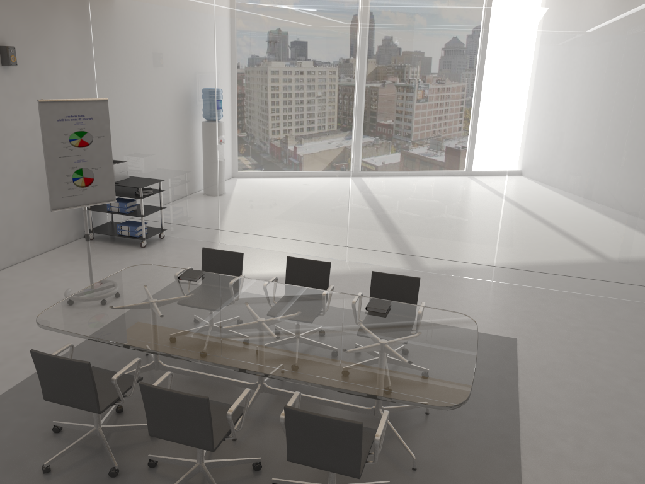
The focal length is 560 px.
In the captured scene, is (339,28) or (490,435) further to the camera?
(339,28)

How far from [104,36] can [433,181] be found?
483 centimetres

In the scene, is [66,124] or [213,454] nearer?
[213,454]

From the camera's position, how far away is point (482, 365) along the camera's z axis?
16.3 ft

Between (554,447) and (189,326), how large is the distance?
2696mm

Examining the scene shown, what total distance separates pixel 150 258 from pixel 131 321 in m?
3.47

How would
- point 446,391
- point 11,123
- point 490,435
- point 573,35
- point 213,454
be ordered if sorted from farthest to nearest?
1. point 11,123
2. point 573,35
3. point 490,435
4. point 213,454
5. point 446,391

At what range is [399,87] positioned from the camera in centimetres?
660

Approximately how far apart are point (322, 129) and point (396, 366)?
4192mm

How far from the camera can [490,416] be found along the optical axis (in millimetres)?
4231

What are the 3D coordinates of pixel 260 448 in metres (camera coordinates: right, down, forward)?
(-0.42, 1.40, 3.79)

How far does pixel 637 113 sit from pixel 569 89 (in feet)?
2.44

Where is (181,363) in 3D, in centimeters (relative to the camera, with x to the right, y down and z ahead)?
(-121, 105, 480)

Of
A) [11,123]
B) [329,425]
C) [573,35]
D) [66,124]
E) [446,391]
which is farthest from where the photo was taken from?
[11,123]

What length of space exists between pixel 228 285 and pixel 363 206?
2.95 m

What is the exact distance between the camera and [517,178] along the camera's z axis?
6.49 metres

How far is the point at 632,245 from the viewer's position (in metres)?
6.32

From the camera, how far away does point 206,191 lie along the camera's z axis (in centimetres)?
778

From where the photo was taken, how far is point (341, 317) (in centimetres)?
413

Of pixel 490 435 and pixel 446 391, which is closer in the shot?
pixel 446 391

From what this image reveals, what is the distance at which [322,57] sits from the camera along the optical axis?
6.78 metres

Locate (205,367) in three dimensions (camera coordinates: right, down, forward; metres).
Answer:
(-1.00, 1.07, 4.76)

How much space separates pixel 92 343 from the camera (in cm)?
508
